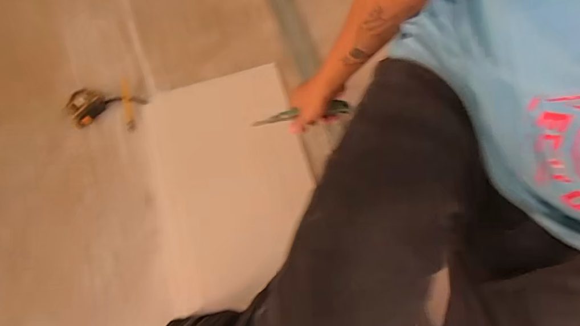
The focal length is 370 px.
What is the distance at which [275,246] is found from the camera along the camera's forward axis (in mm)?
723

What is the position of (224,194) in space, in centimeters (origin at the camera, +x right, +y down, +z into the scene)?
(-13.6, 6.5, 76.5)

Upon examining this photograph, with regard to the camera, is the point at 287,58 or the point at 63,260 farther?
the point at 287,58

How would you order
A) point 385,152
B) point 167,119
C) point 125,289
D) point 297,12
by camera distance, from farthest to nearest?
point 297,12
point 167,119
point 125,289
point 385,152

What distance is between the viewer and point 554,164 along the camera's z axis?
299mm

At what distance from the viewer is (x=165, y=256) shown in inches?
28.19

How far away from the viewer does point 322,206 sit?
287 millimetres

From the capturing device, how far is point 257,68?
837 millimetres

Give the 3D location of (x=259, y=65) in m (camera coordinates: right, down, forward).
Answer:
(-0.070, -0.222, 0.839)

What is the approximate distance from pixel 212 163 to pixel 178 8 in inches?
15.96

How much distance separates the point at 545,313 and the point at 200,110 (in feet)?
2.223

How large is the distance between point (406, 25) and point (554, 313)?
1.190 feet

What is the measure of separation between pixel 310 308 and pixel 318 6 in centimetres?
80.2

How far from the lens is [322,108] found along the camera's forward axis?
593 millimetres

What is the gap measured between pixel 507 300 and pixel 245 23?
2.476 ft

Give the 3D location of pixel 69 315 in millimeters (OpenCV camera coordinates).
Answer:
(-401, 277, 670)

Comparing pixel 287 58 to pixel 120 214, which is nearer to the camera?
pixel 120 214

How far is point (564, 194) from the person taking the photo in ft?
1.008

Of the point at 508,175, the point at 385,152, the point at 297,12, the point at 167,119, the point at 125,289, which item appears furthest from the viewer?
the point at 297,12

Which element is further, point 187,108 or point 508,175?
point 187,108

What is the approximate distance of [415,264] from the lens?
0.254 meters

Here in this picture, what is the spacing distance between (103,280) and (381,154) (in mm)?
619

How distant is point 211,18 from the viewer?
888 mm
